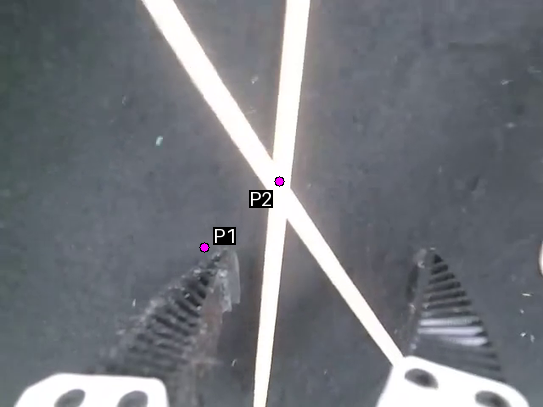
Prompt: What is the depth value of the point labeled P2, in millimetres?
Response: 138

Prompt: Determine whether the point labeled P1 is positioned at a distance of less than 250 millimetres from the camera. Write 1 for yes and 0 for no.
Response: 1

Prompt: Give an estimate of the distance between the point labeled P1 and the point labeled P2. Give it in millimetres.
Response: 36

